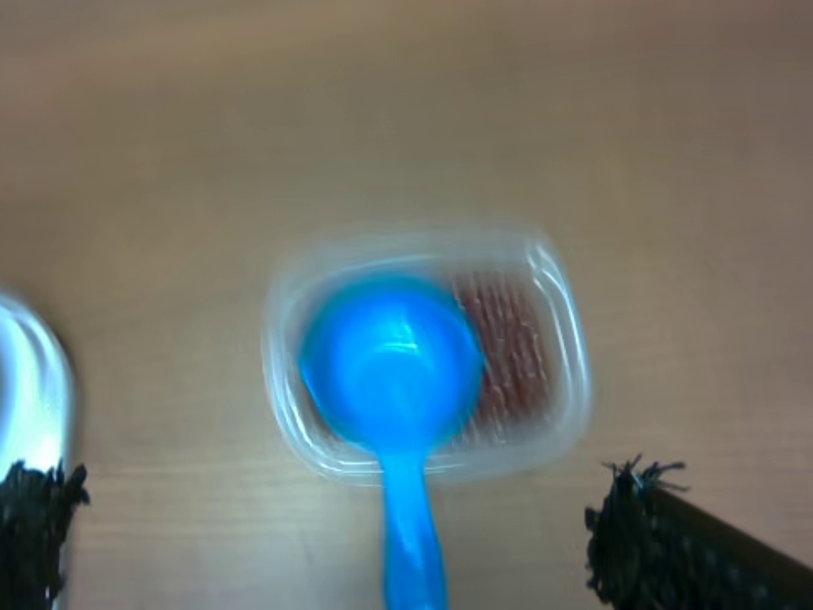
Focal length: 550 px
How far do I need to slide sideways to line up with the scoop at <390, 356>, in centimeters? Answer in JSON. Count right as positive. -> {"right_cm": 2.8}
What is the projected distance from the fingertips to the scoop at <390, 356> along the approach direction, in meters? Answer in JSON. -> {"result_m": 0.201}
